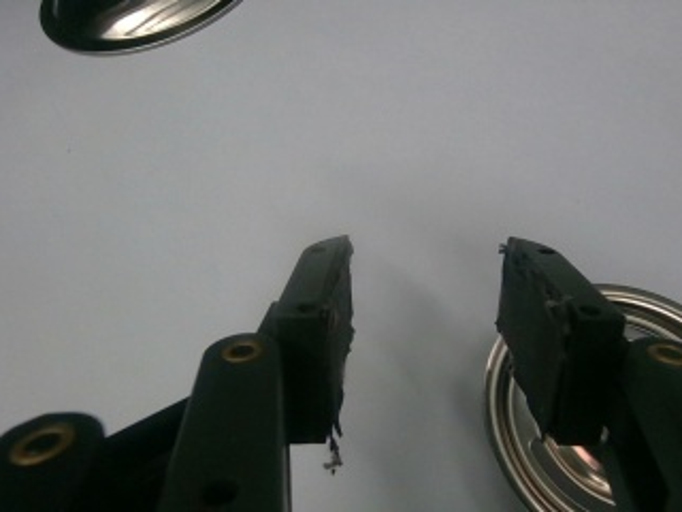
Would you say the surface at x=84, y=107 or the surface at x=429, y=350 is farther from the camera? Tell me briefly. Answer: The surface at x=84, y=107 sits farther back.
depth from camera for the surface at x=156, y=304
Tell me briefly. Answer: It's about 0.180 m away.
Along the viewing direction, how far away is the surface at x=314, y=90? Tell me briefly. Answer: About 0.219 m from the camera.
